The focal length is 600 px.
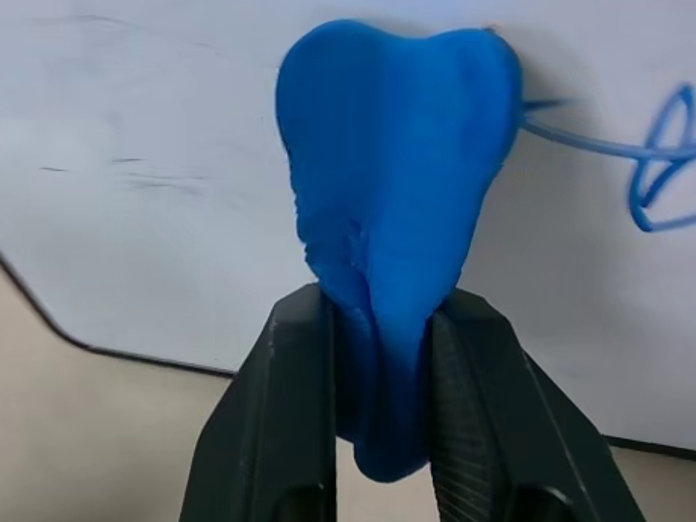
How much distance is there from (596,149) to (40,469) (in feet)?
0.60

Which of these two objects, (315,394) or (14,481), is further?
(14,481)

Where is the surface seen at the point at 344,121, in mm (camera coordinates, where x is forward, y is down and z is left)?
(87, -21, 1)

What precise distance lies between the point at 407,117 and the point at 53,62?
71mm

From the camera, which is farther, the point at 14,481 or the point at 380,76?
the point at 14,481

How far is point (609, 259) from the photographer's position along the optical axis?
0.12 metres

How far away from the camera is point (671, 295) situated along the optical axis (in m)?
0.12

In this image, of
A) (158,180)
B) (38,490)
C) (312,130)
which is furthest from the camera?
(38,490)

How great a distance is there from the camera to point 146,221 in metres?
0.14

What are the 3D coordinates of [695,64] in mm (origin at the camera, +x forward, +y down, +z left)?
(89, -29, -51)

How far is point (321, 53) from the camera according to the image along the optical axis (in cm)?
8.5

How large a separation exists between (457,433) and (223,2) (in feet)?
0.24

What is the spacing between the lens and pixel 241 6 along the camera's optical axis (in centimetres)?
9.5

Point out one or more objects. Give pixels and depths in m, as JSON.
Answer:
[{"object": "eraser", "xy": [395, 268], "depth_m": 0.086}]

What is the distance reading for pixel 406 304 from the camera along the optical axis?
0.278ft

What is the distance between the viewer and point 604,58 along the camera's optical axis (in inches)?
3.58

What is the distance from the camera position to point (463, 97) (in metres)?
0.08
